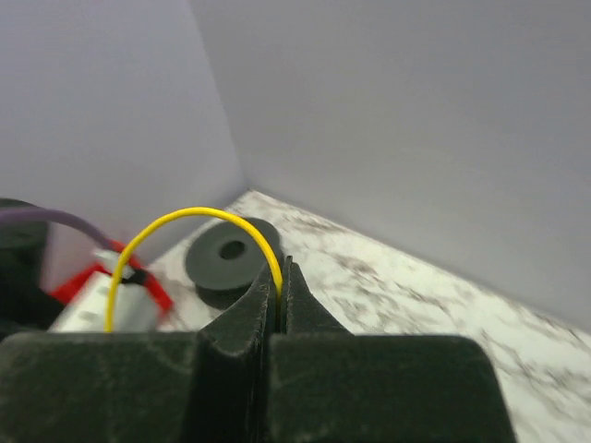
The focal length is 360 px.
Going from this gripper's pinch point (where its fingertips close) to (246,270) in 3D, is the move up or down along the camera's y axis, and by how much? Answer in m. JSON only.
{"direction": "down", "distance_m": 0.069}

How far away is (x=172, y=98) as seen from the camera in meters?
0.772

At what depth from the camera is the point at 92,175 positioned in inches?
27.54

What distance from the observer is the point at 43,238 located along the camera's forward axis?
0.246 m

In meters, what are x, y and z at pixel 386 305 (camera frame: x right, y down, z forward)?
(0.160, 0.149, 0.654)

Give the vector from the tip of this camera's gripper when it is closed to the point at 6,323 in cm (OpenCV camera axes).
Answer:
(-20.2, 5.2, 10.7)

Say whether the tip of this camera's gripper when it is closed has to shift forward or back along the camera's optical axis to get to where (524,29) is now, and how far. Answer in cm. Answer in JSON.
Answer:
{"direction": "forward", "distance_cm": 24.9}

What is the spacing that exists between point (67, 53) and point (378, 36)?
512mm

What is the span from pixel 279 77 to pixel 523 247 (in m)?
0.518

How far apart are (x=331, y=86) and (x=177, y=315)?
0.517m

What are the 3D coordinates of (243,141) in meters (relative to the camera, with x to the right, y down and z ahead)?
(-0.137, -0.205, 0.909)

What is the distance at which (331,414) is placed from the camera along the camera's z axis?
3.0 cm

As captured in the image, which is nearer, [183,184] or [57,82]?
[57,82]

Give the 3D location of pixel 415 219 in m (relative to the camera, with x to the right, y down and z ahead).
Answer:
(0.220, -0.008, 0.679)

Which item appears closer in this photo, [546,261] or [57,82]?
[546,261]

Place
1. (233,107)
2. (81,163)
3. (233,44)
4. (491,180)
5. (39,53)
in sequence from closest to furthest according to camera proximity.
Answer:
(491,180) < (39,53) < (81,163) < (233,44) < (233,107)

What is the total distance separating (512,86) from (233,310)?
0.482 metres

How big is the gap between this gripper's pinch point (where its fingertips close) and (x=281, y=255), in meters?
0.560

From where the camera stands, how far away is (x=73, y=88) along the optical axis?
62.7 centimetres

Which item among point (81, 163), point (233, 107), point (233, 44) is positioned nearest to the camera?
point (81, 163)

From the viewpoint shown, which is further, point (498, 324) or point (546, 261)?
point (498, 324)

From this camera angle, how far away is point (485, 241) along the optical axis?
60.0cm

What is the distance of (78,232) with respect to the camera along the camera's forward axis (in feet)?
2.336

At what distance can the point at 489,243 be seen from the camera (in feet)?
1.958

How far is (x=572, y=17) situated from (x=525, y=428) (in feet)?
1.627

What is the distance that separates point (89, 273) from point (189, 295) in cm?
20.7

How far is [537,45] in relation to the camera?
398 mm
